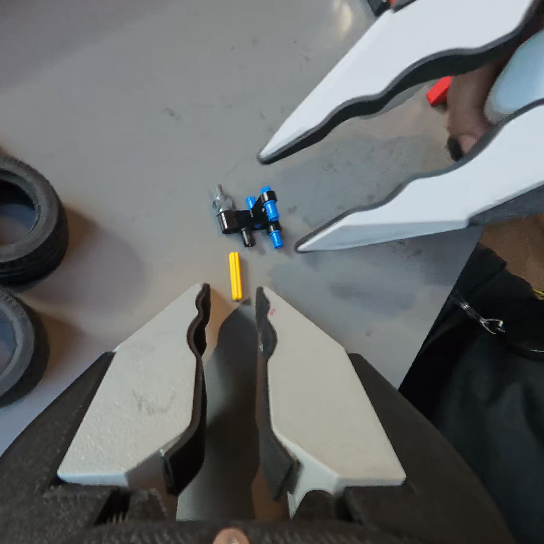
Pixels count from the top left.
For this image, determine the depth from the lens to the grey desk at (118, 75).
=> About 17 centimeters.
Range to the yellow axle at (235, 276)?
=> Roughly 16 centimeters.
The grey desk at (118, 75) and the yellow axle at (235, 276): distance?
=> Around 12 centimeters, point to point.
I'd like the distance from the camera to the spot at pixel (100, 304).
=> Its depth is about 13 centimeters.
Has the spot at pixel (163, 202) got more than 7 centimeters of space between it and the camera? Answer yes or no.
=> Yes
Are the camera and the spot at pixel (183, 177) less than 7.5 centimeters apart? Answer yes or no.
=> No
